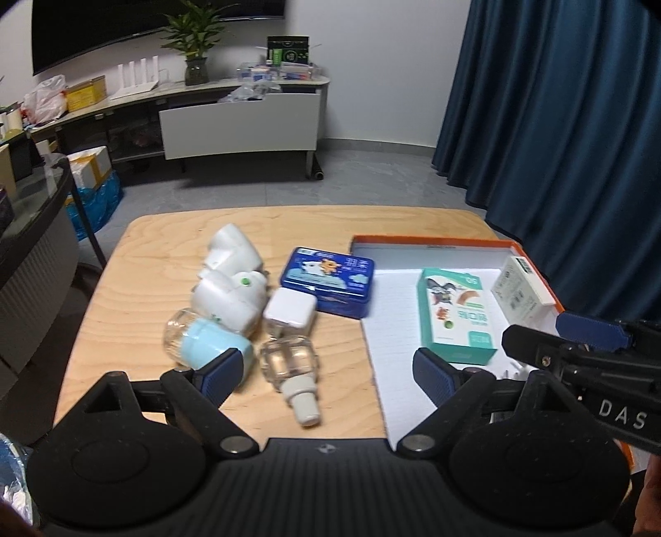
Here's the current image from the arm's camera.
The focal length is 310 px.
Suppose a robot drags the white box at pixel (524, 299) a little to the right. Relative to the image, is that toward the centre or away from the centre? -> away from the centre
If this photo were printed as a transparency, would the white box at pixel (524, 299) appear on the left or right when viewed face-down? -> left
